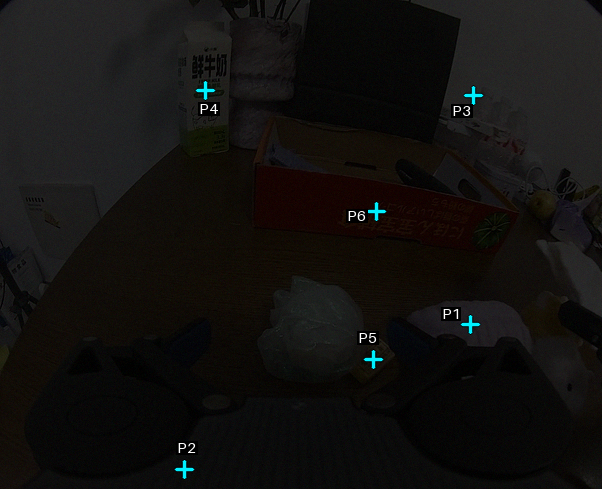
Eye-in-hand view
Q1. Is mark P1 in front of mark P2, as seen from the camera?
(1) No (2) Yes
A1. (1)

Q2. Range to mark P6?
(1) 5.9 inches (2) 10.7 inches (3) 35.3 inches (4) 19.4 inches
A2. (2)

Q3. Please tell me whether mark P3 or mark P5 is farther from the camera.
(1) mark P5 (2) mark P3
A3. (2)

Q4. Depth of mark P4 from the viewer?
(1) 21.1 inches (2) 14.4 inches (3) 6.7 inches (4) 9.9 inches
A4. (2)

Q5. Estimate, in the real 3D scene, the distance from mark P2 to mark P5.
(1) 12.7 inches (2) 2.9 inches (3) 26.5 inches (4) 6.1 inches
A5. (4)

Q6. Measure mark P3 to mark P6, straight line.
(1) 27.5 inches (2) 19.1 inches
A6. (2)

